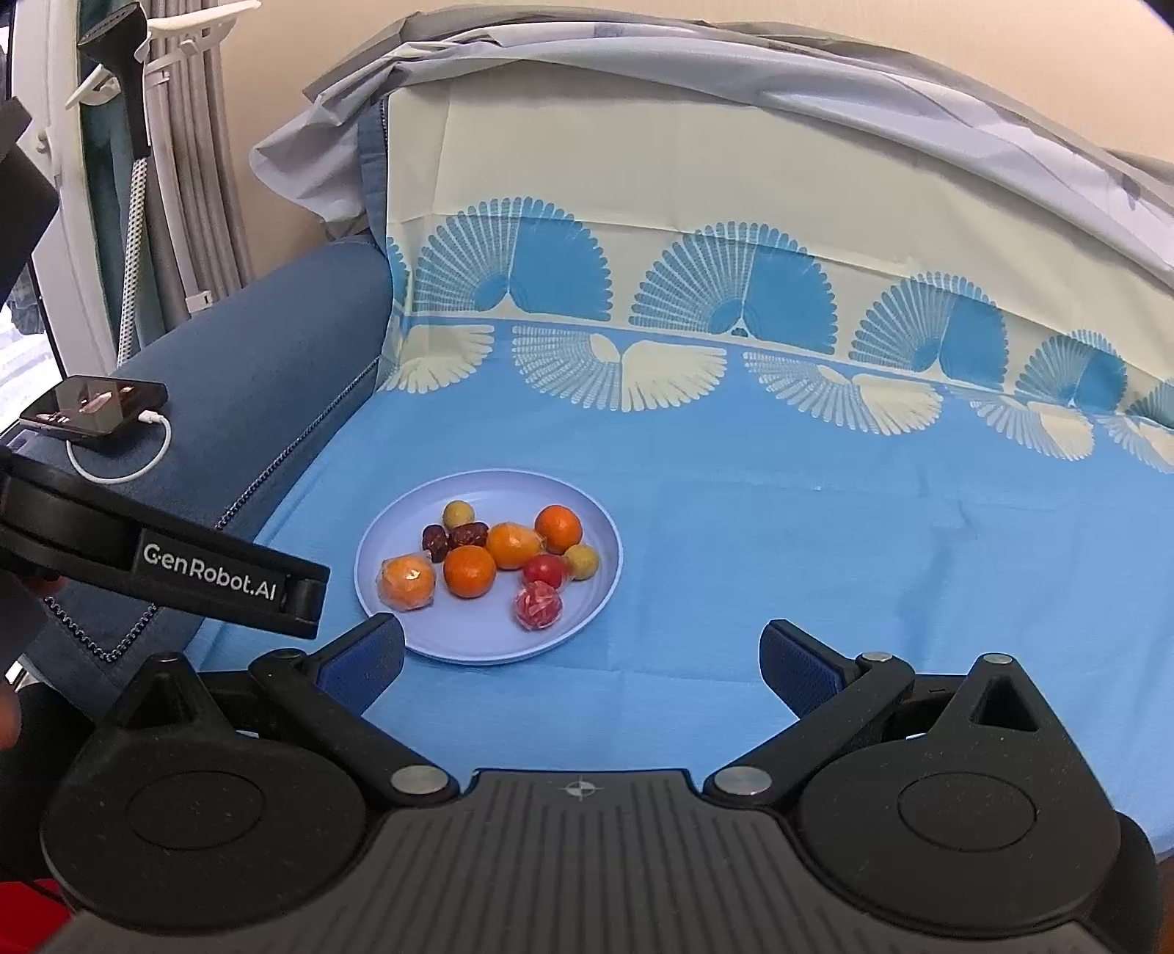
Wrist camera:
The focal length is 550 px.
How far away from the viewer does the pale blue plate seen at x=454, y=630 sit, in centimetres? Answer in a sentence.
The pale blue plate seen at x=454, y=630 appears at a camera distance of 36.3 cm.

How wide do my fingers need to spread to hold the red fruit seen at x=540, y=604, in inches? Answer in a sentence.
To grasp the red fruit seen at x=540, y=604, the gripper must open about 1.2 in.

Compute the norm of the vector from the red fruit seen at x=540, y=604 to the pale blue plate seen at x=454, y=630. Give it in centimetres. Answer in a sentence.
The red fruit seen at x=540, y=604 and the pale blue plate seen at x=454, y=630 are 6.5 cm apart.

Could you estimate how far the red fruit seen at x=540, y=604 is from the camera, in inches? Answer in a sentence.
The camera sees the red fruit seen at x=540, y=604 at a depth of 14.0 in.

